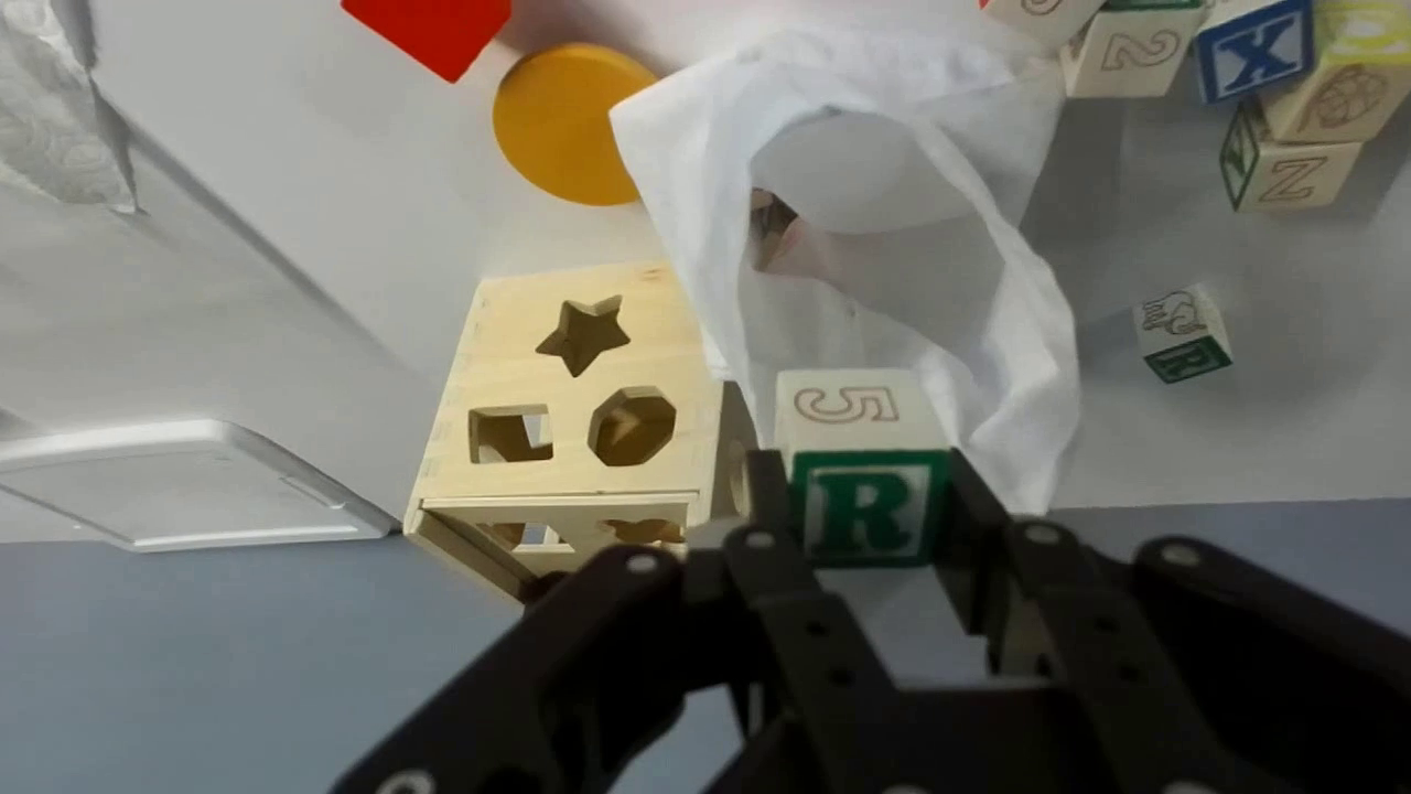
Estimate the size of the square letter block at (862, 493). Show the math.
Actual size ≈ 4.0 cm
Opposite edges: (862, 369), (862, 566)
Apparent size = 566 - 369 = 197 px
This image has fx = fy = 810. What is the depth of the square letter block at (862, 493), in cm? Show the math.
Distance from the camera = focal length · actual size / apparent size = 810 · 4.0 / 197 = 16.4 cm
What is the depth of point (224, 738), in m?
0.68
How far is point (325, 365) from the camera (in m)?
0.51
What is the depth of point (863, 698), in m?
0.09
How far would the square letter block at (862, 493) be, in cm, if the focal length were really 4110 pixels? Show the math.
Distance from the camera = focal length · actual size / apparent size = 4110 · 4.0 / 197 = 83.5 cm
